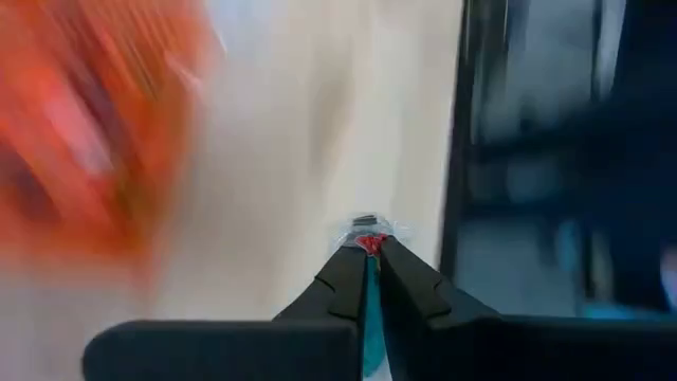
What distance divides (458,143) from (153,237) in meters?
0.257

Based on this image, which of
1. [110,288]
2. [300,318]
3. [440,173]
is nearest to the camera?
[300,318]

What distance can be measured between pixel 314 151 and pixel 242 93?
0.066 m

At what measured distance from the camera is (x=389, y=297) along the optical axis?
3.14 inches

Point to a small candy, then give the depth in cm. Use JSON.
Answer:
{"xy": [368, 242], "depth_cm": 9.8}

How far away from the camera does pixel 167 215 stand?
0.222 meters

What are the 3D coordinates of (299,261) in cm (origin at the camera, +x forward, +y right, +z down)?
(25.5, -3.0, 5.1)

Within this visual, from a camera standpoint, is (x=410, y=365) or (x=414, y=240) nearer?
(x=410, y=365)

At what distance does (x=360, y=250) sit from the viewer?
0.302 ft

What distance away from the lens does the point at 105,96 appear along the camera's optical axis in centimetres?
18.7

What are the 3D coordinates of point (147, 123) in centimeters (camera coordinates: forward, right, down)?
(19.6, -11.1, -4.0)

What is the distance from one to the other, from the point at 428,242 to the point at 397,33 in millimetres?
183

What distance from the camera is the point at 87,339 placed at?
202 millimetres

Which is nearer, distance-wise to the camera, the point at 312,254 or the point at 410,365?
the point at 410,365

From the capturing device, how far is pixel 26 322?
7.50 inches

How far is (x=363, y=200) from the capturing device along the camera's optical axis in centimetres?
27.6

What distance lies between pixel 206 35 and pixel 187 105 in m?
0.053

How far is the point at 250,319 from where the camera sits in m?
0.240
